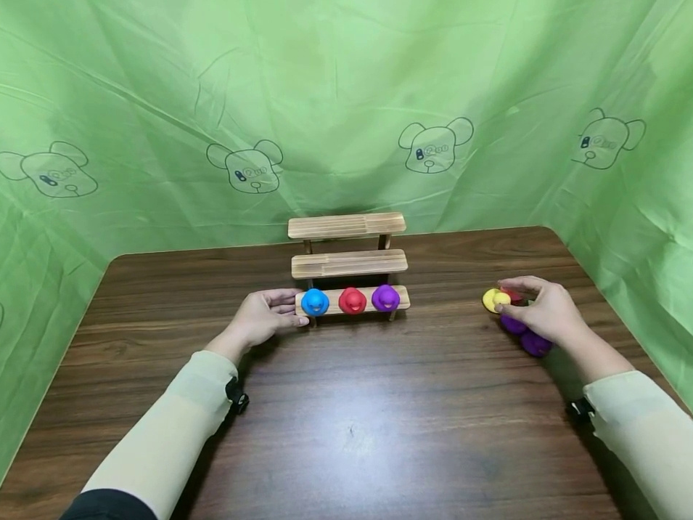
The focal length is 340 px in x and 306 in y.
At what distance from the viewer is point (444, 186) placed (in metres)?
0.651

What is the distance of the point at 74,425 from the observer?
0.505 meters

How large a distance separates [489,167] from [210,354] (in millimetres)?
586

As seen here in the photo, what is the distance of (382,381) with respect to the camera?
54.9cm

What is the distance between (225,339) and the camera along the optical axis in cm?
48.2

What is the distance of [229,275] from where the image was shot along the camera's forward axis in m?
0.701

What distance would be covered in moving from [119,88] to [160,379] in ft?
1.608

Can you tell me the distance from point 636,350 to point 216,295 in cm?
76.7

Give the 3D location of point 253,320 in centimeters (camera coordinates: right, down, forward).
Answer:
(-14.2, 10.1, 50.7)

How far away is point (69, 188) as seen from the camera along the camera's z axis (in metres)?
0.570

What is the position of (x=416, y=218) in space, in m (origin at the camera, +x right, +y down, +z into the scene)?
(0.149, -0.098, 0.729)

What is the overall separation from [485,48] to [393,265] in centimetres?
35.8

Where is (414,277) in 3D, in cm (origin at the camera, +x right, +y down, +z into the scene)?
(13.8, 4.0, 69.5)

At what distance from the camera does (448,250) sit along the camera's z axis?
74.7cm

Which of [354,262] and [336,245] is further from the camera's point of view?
[336,245]

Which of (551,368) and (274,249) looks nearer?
(551,368)

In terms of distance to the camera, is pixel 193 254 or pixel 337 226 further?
pixel 193 254

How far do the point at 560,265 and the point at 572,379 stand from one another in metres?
0.275

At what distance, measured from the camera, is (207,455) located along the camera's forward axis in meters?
0.483

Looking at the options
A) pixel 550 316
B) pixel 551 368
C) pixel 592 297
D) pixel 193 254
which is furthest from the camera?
pixel 193 254

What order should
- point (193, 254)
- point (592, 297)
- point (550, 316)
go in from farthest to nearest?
point (193, 254)
point (592, 297)
point (550, 316)

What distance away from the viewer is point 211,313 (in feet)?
2.072

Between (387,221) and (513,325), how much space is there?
0.291 metres
